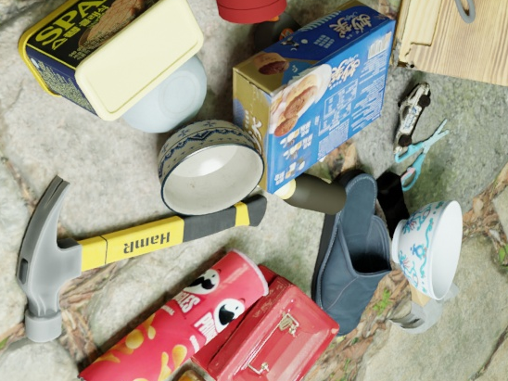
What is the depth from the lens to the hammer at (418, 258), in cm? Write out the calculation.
Edges: (392, 172), (412, 333)
Actual size across the line of sight ≈ 25.5 cm
Apparent size = √((412 − 392)² + (333 − 172)²) = 162 px
Focal length ≈ 850 px
Distance from the camera = focal length × actual size / apparent size = 850 × 25.5 / 162 = 133.8 cm
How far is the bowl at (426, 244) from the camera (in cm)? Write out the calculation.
Edges: (432, 202), (432, 299)
Actual size across the line of sight ≈ 14.1 cm
Apparent size = 299 − 202 = 97 px
Distance from the camera = focal length × actual size / apparent size = 850 × 14.1 / 97 = 123.6 cm
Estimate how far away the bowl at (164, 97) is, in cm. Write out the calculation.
Edges: (126, 123), (201, 61)
Actual size across the line of sight ≈ 10.4 cm
Apparent size = √((201 − 126)² + (123 − 61)²) = 97 px
Distance from the camera = focal length × actual size / apparent size = 850 × 10.4 / 97 = 91.1 cm
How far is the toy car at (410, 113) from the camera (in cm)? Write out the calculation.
Edges: (426, 82), (394, 152)
Actual size across the line of sight ≈ 11.1 cm
Apparent size = √((426 − 394)² + (152 − 82)²) = 77 px
Distance from the camera = focal length × actual size / apparent size = 850 × 11.1 / 77 = 122.5 cm
